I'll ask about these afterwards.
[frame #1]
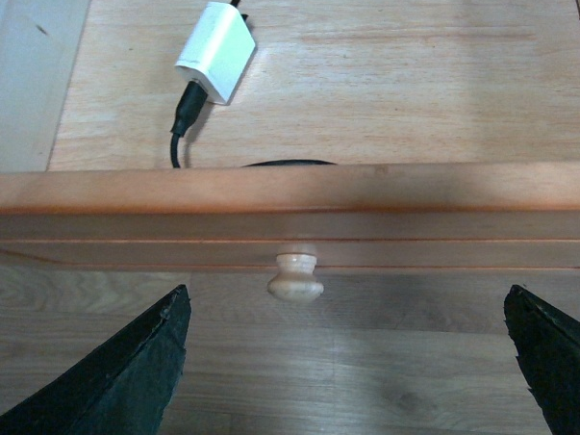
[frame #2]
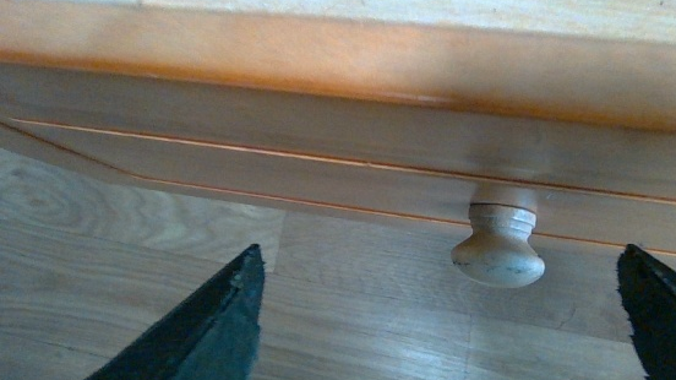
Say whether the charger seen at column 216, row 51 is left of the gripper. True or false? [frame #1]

True

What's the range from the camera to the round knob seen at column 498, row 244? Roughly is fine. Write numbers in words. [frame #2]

Twelve centimetres

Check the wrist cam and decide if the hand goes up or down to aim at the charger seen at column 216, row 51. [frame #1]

Up

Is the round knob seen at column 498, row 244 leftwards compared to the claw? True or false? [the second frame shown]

False

